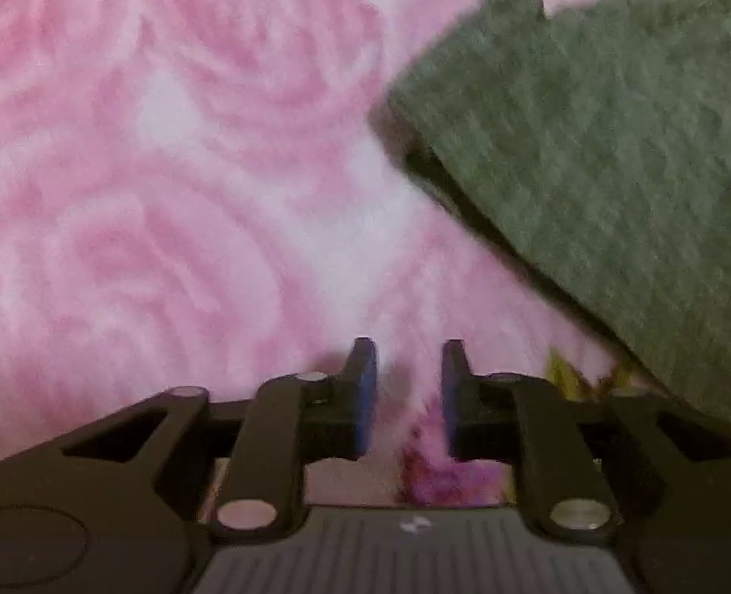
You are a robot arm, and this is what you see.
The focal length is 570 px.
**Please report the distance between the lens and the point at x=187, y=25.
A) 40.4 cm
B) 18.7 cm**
B) 18.7 cm

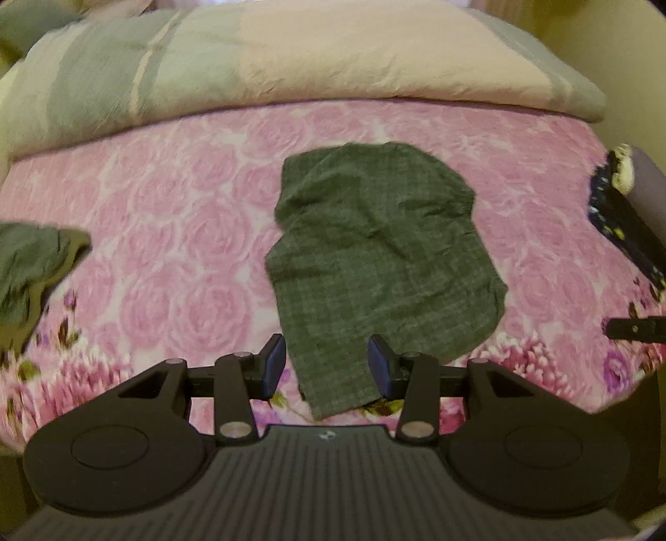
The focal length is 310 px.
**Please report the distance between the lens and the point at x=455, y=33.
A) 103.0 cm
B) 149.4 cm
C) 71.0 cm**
C) 71.0 cm

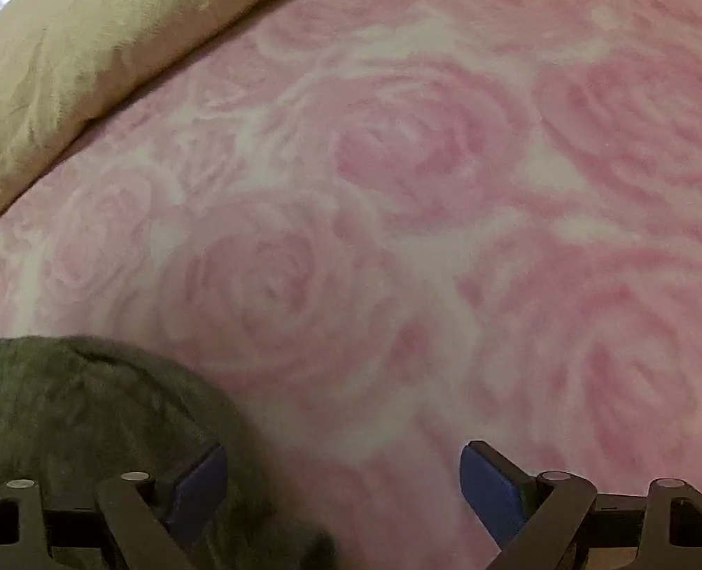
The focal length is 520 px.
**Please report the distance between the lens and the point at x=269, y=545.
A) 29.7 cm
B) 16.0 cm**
B) 16.0 cm

